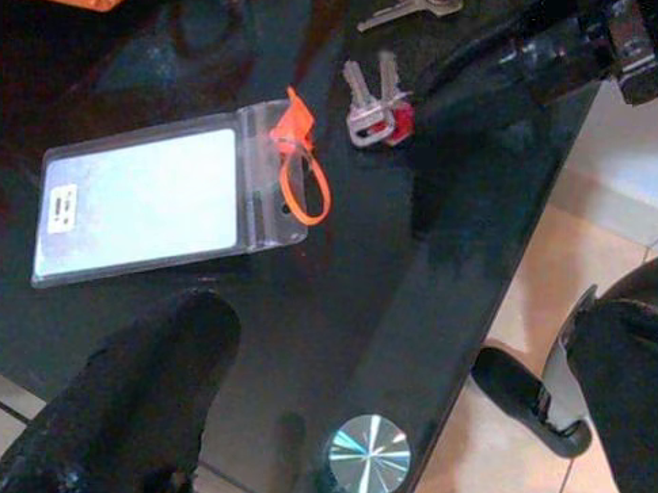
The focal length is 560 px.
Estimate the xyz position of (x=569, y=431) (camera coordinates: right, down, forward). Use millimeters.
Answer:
(304, 234, 665)

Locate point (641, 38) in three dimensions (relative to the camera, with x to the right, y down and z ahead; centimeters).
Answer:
(9.2, -6.1, 16.1)

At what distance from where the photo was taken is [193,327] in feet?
0.284

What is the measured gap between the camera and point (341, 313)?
0.227m

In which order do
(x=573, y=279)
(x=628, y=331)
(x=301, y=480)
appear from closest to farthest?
1. (x=628, y=331)
2. (x=301, y=480)
3. (x=573, y=279)

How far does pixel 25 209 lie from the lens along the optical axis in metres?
0.245

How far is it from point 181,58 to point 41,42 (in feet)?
0.227

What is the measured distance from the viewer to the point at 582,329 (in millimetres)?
95

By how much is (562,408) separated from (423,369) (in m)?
0.484

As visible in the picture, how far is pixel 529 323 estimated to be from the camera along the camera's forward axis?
78.4 cm

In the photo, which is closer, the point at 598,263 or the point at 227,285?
the point at 227,285

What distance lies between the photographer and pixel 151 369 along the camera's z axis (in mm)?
73

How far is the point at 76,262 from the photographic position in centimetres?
22.2

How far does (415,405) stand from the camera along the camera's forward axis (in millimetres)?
215

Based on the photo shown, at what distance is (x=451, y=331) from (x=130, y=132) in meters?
0.161

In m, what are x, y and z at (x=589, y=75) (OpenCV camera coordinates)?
(0.088, -0.058, 0.184)

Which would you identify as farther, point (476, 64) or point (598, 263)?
point (598, 263)

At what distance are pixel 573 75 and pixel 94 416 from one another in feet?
0.596

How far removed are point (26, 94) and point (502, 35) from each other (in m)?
0.216

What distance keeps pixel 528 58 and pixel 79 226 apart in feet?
0.601

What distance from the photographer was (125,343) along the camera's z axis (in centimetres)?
7.6

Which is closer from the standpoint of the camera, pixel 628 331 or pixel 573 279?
pixel 628 331

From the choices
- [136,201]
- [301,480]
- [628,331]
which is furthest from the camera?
[136,201]
